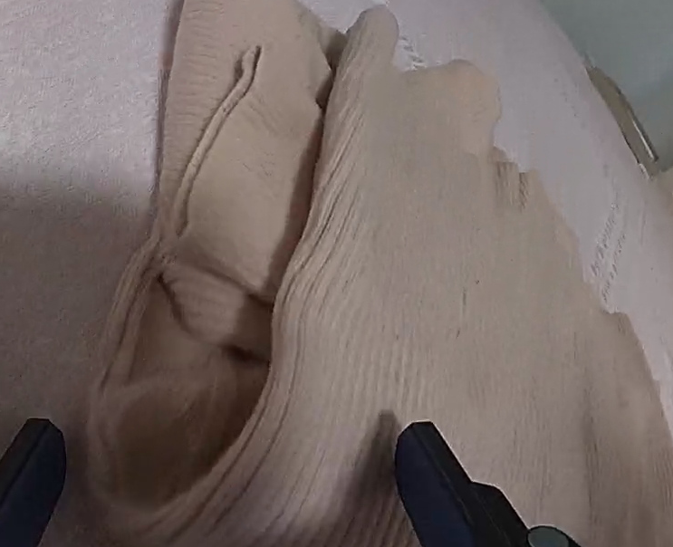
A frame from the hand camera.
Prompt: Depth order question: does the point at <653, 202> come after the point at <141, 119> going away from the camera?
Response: yes

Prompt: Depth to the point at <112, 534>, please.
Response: about 4 inches

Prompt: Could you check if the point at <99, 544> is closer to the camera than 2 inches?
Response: no

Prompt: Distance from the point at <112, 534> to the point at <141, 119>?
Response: about 5 inches

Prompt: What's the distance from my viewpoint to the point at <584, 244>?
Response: about 19 inches

